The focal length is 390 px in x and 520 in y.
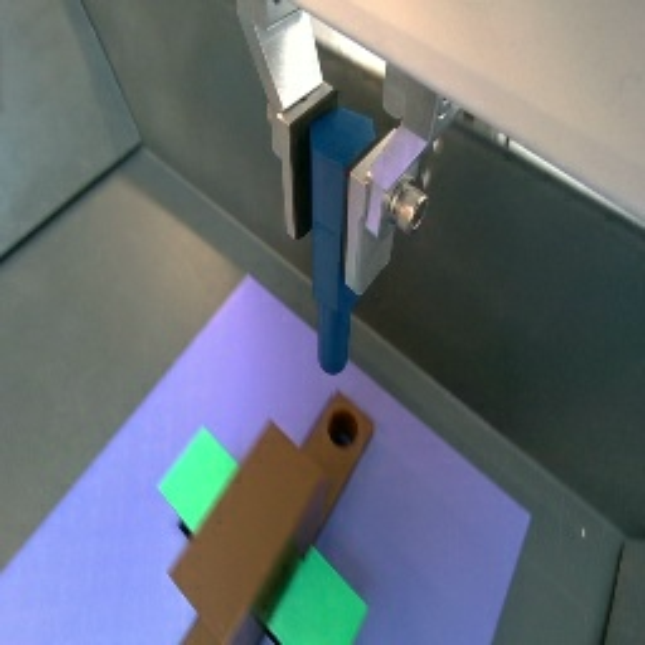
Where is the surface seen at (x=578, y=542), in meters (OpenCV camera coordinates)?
(0.191, 0.120, 0.282)

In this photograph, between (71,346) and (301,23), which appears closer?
(301,23)

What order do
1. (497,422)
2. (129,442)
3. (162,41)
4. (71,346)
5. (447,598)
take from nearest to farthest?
(447,598) → (129,442) → (497,422) → (71,346) → (162,41)

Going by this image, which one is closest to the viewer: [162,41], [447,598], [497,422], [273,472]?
[273,472]

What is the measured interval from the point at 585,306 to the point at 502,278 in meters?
0.050

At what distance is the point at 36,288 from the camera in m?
0.367

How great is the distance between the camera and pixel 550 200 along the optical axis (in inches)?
9.28

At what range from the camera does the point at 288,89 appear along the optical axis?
0.413 ft

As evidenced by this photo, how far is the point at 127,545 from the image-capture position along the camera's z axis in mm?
224

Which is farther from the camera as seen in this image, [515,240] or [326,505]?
[515,240]

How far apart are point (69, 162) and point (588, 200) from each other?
0.465 meters

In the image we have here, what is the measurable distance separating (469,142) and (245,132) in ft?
0.630

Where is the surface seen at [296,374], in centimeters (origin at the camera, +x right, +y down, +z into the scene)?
(-1.3, 2.7, 27.4)

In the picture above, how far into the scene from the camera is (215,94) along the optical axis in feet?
1.152

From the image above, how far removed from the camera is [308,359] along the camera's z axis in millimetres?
279

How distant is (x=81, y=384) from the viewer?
326 mm

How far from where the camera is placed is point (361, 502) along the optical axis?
0.238 m

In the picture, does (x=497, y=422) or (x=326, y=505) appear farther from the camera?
(x=497, y=422)

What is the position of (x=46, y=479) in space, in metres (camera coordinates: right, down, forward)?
(-0.201, 0.089, 0.291)

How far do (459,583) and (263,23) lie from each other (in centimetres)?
22.7

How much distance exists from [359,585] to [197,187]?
0.339 meters

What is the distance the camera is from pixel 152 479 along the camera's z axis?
0.788ft
